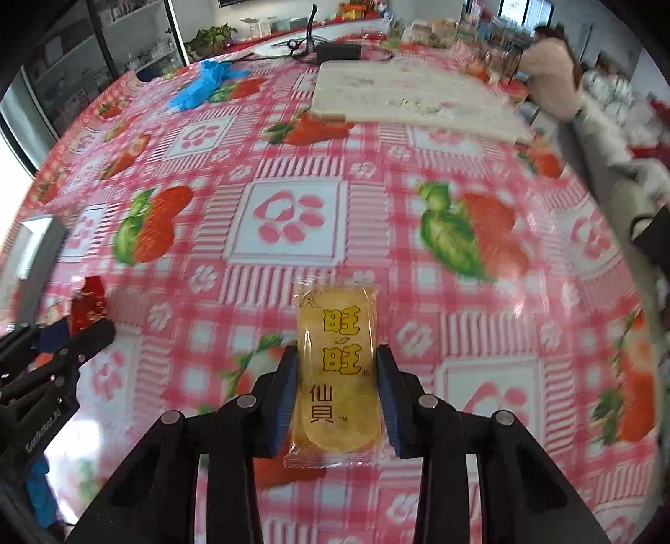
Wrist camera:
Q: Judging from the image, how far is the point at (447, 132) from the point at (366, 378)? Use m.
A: 0.235
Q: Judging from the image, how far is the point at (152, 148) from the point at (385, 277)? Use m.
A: 0.304
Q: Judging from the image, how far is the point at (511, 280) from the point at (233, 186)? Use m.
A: 0.209
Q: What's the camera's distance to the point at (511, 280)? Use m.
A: 0.140
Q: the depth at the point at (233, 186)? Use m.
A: 0.176
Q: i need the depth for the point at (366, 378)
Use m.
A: 0.110
